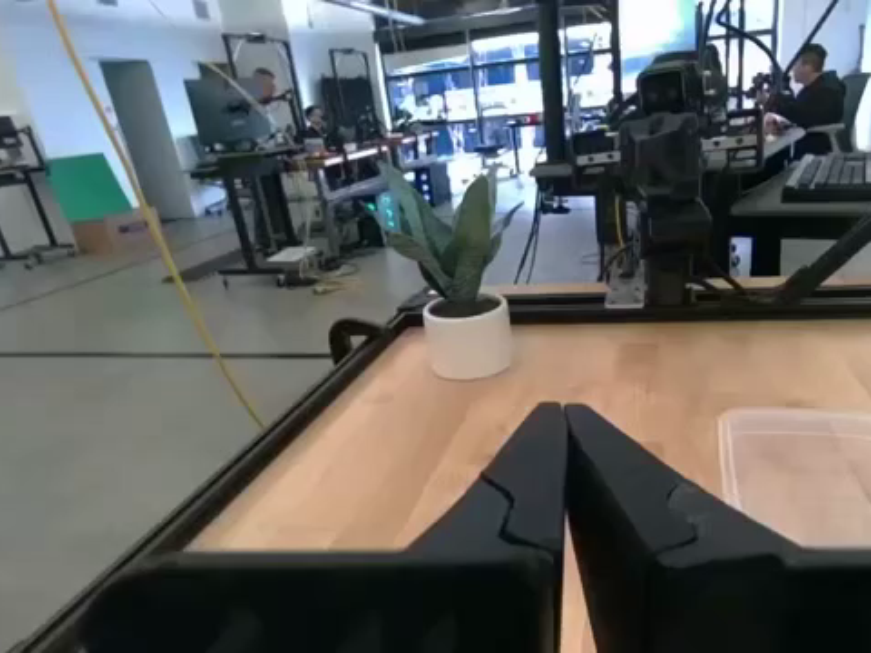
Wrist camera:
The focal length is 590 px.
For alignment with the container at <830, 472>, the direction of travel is right.
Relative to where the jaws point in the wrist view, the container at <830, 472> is 185 mm down.
